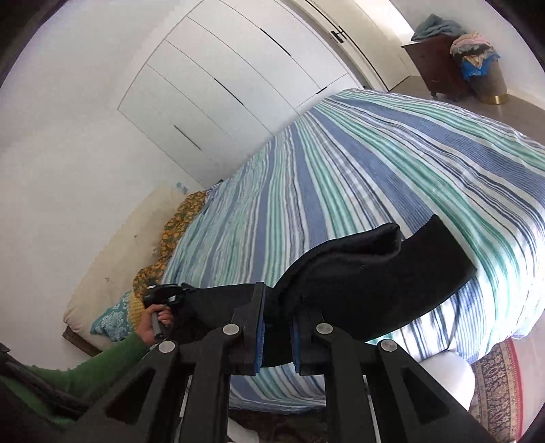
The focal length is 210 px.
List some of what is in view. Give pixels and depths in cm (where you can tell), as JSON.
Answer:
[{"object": "dark wooden dresser", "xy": [439, 65]}, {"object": "laundry basket", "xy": [487, 82]}, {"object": "green sleeve", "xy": [102, 361]}, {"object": "striped cover", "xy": [374, 164], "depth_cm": 46.5}, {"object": "pants", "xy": [374, 273], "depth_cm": 25.9}, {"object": "orange patterned cloth", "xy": [184, 222], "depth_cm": 154.3}]

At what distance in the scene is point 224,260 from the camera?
2.540 feet

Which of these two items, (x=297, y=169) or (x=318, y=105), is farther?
(x=318, y=105)

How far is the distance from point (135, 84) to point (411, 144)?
3.089 m

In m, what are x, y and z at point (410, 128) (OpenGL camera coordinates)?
(0.365, 0.289, -0.431)

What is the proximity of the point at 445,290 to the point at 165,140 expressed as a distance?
9.855ft

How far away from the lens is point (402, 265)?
24.3 cm

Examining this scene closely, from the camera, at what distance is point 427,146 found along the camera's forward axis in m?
0.351

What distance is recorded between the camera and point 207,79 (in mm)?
1816

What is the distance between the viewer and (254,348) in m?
0.070

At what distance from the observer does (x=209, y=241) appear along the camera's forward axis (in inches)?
40.91

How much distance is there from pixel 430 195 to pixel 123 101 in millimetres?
3347

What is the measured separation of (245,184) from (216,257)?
64.5 centimetres

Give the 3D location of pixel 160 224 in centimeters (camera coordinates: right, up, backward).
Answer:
(-98.7, 8.9, -160.2)

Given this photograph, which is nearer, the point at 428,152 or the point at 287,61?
the point at 428,152

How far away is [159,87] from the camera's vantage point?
5.974 ft

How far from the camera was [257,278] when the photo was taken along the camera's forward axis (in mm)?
539
